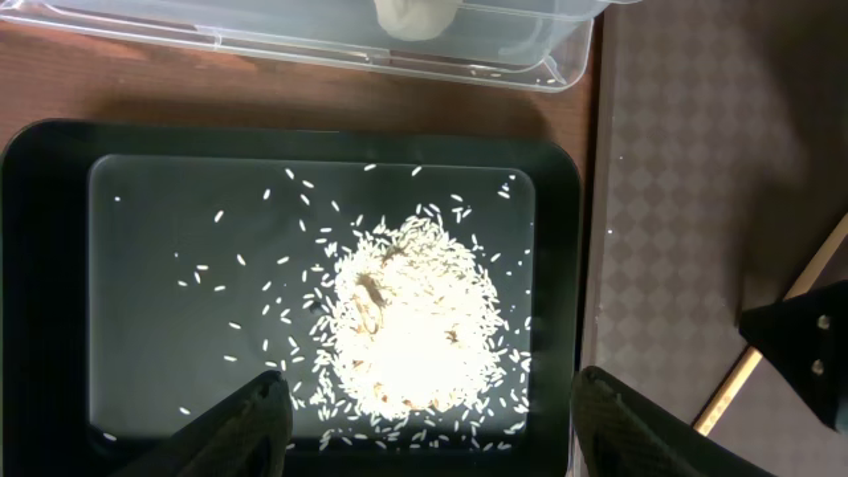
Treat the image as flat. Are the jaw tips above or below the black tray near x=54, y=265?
Below
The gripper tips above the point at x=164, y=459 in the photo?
Yes
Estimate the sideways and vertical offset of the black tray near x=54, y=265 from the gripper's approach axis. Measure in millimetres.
187 mm left, then 34 mm down
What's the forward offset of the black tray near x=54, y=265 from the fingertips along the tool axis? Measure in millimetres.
About 115 mm
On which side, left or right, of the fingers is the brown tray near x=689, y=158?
Right
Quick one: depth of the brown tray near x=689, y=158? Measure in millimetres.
About 254 mm
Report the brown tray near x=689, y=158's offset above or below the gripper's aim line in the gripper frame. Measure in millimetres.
4 mm up
